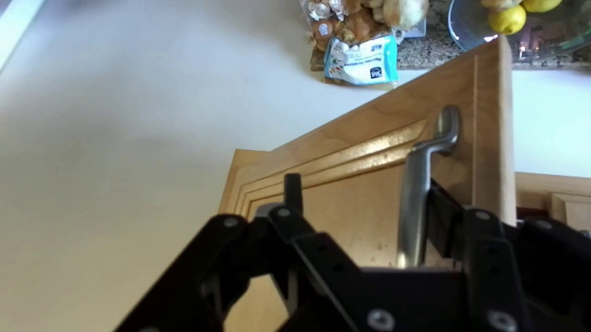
**What is the range offset of the point at (x=225, y=156) behind the point at (x=271, y=222) in mm? Answer in JSON.**
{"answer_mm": 777}

**What is the range offset of the point at (x=209, y=189) behind the point at (x=313, y=246) in mm? Answer in JSON.**
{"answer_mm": 776}

**What is the range offset of the point at (x=55, y=55) behind the point at (x=91, y=163) in mm? Answer in JSON.**
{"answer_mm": 166}

**distance camera the point at (x=108, y=108)
[mm] Answer in JSON.**
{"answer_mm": 1009}

**Measure the point at (x=313, y=246) to the point at (x=108, y=108), straight line. [mm] Answer in JSON.**
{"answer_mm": 1091}

